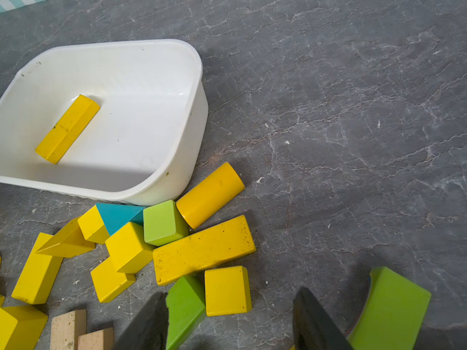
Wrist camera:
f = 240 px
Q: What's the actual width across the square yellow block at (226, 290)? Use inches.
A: 1.3
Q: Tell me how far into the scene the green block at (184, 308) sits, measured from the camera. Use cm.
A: 17.8
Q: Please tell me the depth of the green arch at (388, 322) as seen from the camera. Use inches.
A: 5.8
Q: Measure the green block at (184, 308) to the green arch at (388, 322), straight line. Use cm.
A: 13.6
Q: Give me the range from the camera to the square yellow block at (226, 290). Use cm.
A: 17.5
